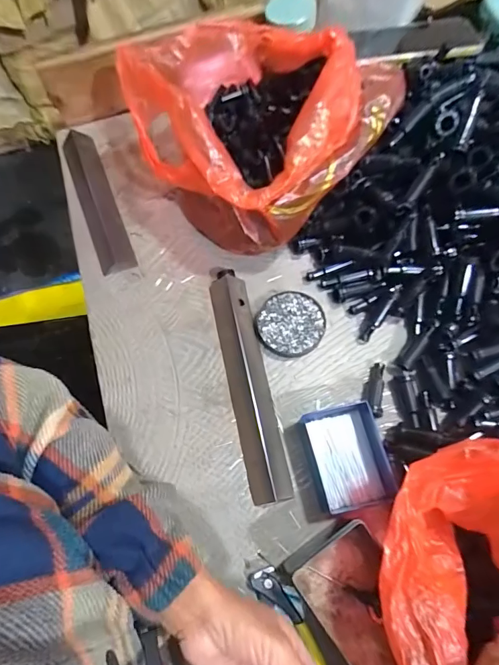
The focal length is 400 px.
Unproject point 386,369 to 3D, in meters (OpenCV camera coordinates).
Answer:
(0.166, 0.050, 0.515)

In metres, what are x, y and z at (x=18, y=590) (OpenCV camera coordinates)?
(-0.111, 0.124, 0.169)

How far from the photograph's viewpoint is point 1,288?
60.30 inches

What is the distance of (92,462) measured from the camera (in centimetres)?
29.3

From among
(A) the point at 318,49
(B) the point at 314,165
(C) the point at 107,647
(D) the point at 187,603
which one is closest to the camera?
(C) the point at 107,647

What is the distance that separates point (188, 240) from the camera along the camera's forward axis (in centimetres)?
58.1

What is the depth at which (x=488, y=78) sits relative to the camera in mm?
557

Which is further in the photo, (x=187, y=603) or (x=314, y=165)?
(x=314, y=165)

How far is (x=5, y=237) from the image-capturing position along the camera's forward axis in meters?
1.655

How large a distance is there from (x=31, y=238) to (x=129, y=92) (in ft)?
4.668

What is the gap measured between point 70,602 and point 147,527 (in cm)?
8.2

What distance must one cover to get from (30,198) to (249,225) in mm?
1765

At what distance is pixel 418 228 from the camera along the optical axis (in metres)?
0.545

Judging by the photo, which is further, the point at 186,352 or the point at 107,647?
the point at 186,352

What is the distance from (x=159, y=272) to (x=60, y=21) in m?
1.489

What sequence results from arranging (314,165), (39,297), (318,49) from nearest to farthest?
1. (314,165)
2. (318,49)
3. (39,297)

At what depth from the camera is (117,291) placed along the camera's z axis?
552mm

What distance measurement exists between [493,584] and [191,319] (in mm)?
440

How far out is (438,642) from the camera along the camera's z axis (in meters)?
0.325

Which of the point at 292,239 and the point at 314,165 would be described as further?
the point at 292,239

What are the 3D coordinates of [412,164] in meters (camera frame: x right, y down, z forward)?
(0.189, -0.195, 0.528)

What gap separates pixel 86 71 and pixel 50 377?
0.516 metres

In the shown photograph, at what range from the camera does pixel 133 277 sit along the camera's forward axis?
0.559 metres
